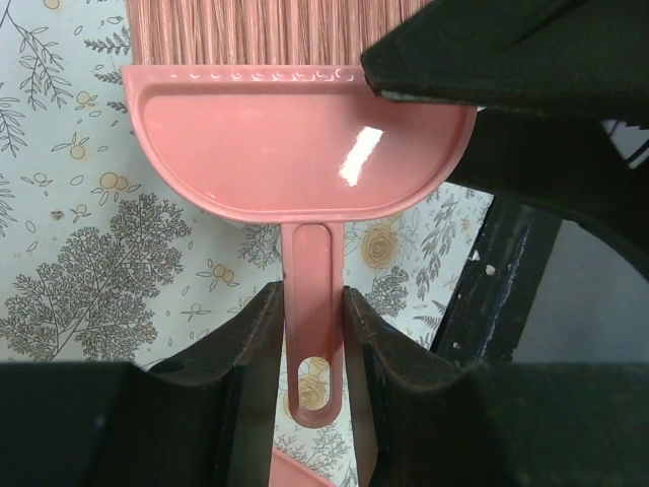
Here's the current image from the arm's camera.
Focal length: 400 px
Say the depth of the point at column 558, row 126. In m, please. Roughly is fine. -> roughly 0.16 m
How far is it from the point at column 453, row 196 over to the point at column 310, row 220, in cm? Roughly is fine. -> roughly 30 cm
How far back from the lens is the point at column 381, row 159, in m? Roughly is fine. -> roughly 0.14 m
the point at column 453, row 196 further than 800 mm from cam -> no
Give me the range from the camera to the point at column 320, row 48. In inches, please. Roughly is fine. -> roughly 5 in
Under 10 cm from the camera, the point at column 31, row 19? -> no
